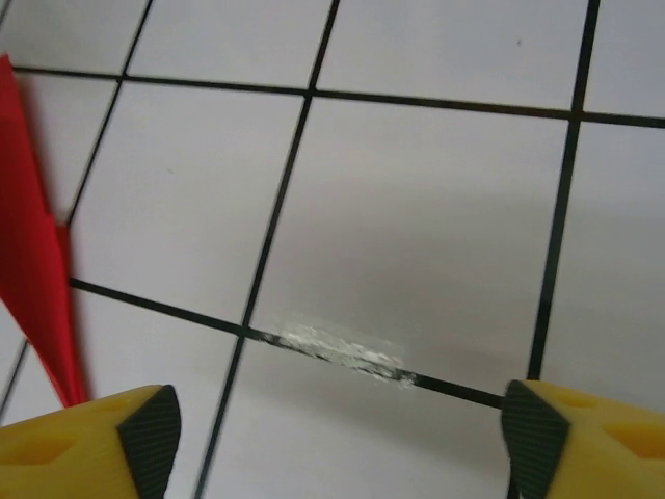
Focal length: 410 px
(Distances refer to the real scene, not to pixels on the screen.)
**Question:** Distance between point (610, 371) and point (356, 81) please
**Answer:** 135 mm.

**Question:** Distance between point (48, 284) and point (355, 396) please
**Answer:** 144 mm.

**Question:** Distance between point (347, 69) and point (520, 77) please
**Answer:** 66 mm.

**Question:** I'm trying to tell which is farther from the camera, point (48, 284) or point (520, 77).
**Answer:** Point (48, 284).

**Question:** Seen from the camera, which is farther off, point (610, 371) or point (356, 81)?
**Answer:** Point (356, 81).

